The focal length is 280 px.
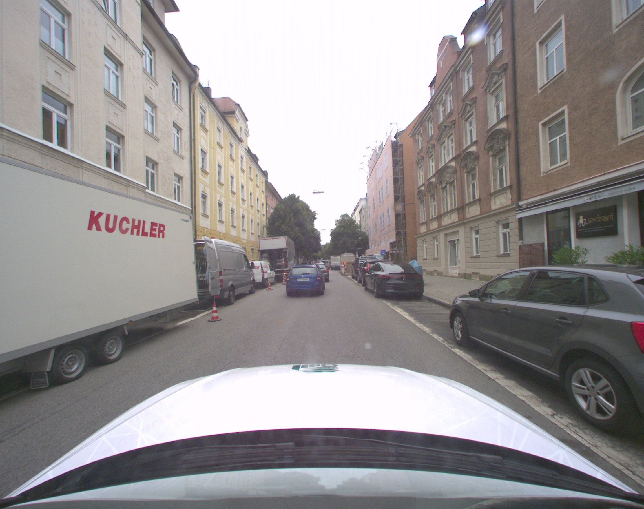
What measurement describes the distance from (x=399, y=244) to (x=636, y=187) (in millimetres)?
27378

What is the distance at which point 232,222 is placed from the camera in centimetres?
3155

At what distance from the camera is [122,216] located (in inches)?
194

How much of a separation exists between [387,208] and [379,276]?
2502cm

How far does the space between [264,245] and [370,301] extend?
15.6 m

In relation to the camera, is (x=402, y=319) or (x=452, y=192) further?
(x=452, y=192)

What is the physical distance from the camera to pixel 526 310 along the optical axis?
3.49m

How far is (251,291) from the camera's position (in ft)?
47.4

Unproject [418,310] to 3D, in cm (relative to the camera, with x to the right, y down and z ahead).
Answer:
(293, 170, 870)

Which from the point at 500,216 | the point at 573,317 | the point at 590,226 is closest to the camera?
the point at 573,317

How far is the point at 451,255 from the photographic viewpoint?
70.9 ft

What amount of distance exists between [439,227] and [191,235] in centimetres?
1953

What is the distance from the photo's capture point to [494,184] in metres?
15.4

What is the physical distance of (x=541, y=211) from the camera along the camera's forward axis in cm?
1174

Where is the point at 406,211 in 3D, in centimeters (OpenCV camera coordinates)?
(937, -477, 3188)

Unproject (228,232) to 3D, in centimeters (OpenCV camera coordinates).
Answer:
(-990, -227, 2927)

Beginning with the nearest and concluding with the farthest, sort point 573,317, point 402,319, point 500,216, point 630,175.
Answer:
point 573,317
point 402,319
point 630,175
point 500,216

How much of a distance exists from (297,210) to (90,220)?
129 ft

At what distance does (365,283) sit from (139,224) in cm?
1136

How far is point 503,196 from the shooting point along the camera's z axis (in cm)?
1468

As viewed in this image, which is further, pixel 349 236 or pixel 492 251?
pixel 349 236

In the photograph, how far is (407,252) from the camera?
3195cm

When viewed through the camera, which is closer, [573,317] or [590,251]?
[573,317]
